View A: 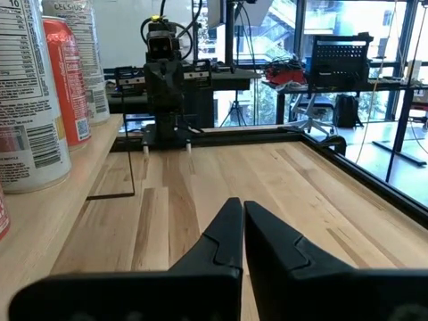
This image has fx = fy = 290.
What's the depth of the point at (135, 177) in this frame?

Roughly 59.0 cm

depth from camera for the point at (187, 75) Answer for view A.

Roughly 57.9 cm

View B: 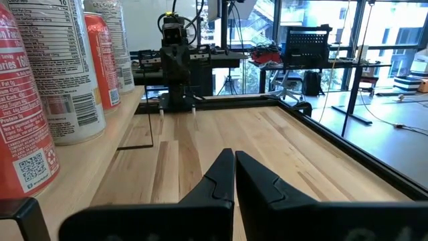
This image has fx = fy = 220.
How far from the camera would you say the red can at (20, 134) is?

Roughly 11.8 cm

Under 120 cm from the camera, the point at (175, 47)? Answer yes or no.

Yes

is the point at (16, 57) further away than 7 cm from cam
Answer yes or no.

Yes

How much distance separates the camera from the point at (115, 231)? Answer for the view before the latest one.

Roughly 41.6 cm

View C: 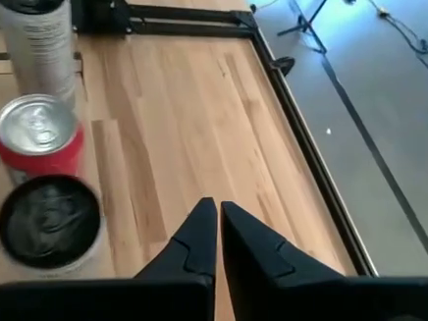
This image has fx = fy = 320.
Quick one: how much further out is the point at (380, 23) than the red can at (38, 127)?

Roughly 281.6 cm

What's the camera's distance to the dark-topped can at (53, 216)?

Roughly 17.1 cm

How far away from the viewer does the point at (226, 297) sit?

Roughly 48.1 cm

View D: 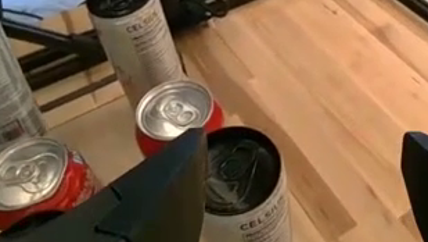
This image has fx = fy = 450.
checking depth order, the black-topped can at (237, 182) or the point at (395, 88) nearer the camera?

The black-topped can at (237, 182)

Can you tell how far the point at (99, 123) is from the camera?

Roughly 60.1 cm

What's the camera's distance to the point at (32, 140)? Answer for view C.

Roughly 22.0 cm

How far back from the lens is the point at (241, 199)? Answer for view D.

Roughly 23.5 cm

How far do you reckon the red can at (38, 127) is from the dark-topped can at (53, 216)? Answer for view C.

Roughly 8.8 cm

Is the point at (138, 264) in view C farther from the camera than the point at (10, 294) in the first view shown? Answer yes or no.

Yes

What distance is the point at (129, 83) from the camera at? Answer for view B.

Roughly 39.2 cm

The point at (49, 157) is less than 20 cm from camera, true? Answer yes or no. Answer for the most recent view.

No

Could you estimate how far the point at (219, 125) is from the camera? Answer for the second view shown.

Roughly 63.6 cm

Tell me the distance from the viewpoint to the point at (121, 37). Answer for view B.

Roughly 35.7 cm

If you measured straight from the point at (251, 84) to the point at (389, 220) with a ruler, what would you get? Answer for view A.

Roughly 86.6 cm

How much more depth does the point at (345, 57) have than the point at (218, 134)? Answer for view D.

Roughly 43.4 cm

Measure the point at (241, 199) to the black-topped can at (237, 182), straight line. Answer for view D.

Roughly 1.0 cm

